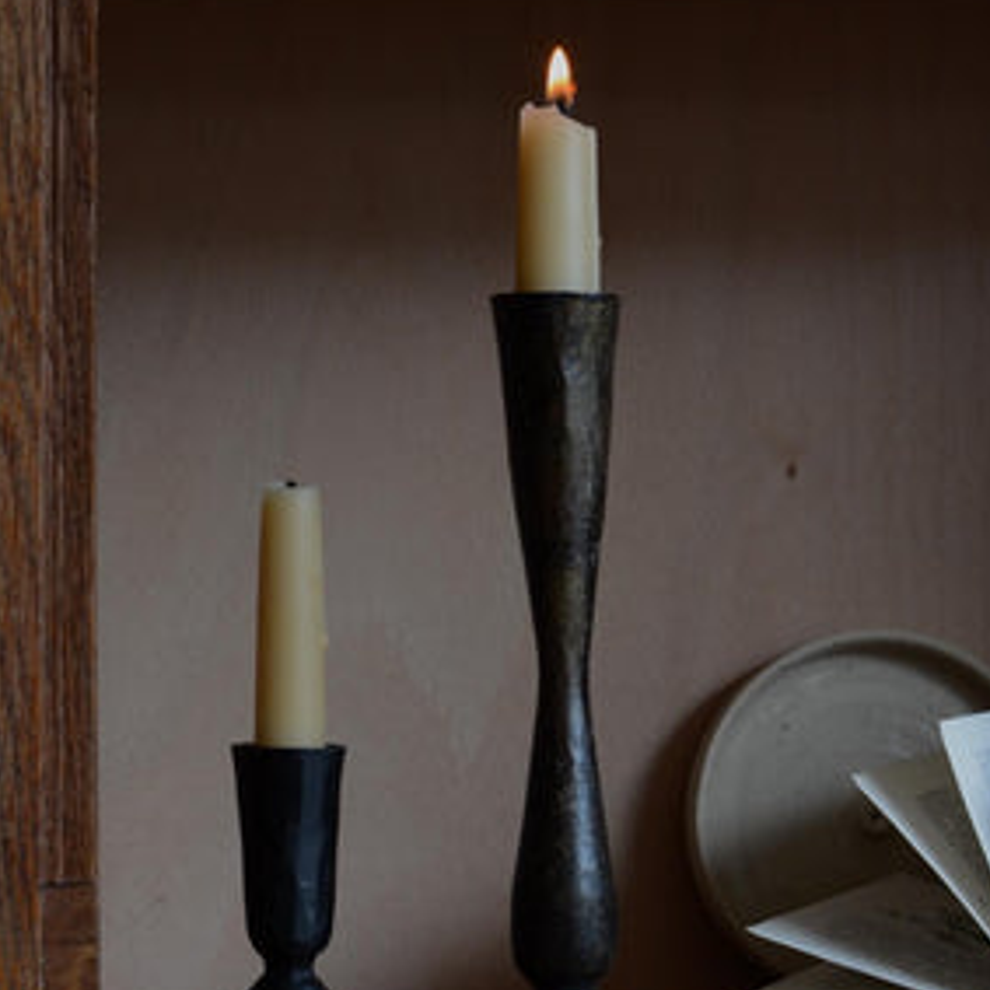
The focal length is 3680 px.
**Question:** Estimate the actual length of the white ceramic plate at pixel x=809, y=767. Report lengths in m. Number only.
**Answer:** 0.122

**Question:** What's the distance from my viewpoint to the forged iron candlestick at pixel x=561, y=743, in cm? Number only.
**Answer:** 106.3

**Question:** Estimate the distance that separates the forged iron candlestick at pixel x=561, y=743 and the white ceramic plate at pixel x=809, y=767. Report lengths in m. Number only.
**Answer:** 0.263

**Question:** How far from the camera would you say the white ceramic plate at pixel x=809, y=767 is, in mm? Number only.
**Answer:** 1308

